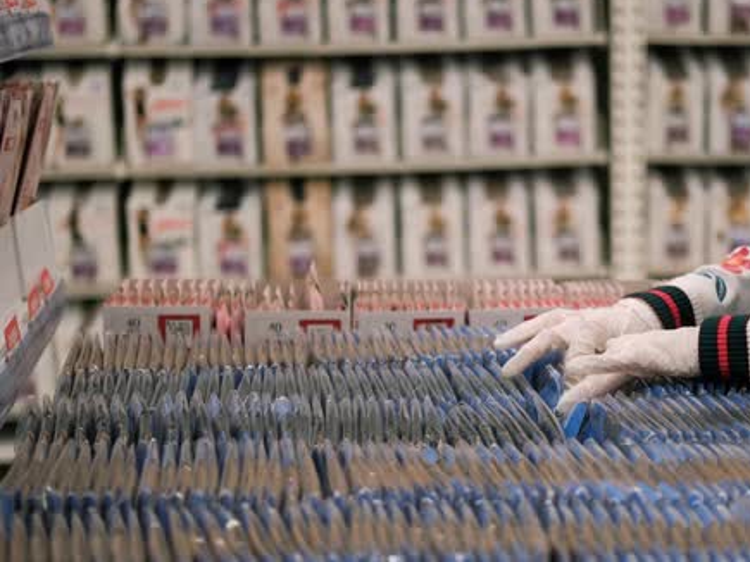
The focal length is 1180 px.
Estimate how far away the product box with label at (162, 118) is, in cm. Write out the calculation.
Opposite edges: (157, 60), (157, 163)
True span: about 33.7 cm
Span in pixels = 163 - 60 = 103 px
Distance from the camera = focal length * true span / span in pixels = 1180 * 33.7 / 103 = 386.1 cm
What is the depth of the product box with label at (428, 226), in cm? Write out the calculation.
Opposite edges: (430, 176), (433, 276)
True span: about 33.6 cm
Span in pixels = sqrt((433 - 430)^2 + (276 - 176)^2) = 100 px
Distance from the camera = focal length * true span / span in pixels = 1180 * 33.6 / 100 = 396.5 cm
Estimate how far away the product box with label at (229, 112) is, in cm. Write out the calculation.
Opposite edges: (224, 60), (226, 163)
True span: about 33.8 cm
Span in pixels = sqrt((226 - 224)^2 + (163 - 60)^2) = 103 px
Distance from the camera = focal length * true span / span in pixels = 1180 * 33.8 / 103 = 387.2 cm
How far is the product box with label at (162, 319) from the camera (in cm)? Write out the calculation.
Opposite edges: (102, 321), (210, 321)
True span: about 17.4 cm
Span in pixels = 210 - 102 = 108 px
Distance from the camera = focal length * true span / span in pixels = 1180 * 17.4 / 108 = 190.1 cm
